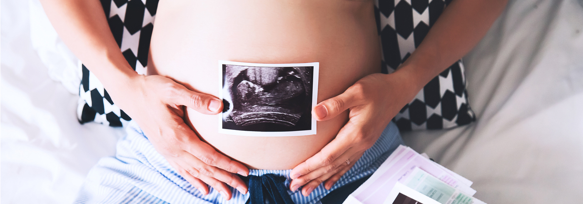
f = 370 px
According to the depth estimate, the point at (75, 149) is 57 cm from the camera.
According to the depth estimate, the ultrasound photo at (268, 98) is 40 cm from the camera.
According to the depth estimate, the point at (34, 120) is 57 cm from the camera.
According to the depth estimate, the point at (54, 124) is 57 cm from the camera.
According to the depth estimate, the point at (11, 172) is 51 cm from the camera.
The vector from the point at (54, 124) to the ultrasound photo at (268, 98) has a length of 38 cm.
